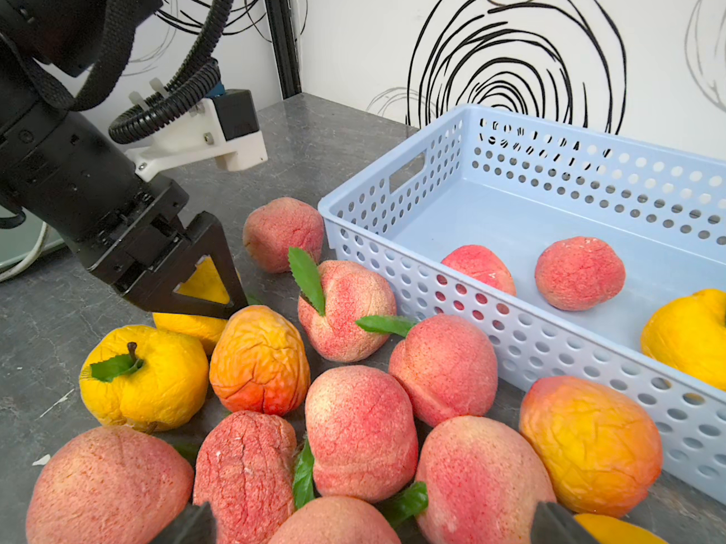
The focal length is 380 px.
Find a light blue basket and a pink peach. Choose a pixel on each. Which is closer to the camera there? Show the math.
Light blue basket: at (504, 181), depth ≈ 44.5 cm
Pink peach: at (359, 412), depth ≈ 19.4 cm
Depths: 19.4 < 44.5
Closer to the camera: pink peach
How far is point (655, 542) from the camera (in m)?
0.158
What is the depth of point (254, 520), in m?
0.188
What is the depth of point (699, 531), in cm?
21.3
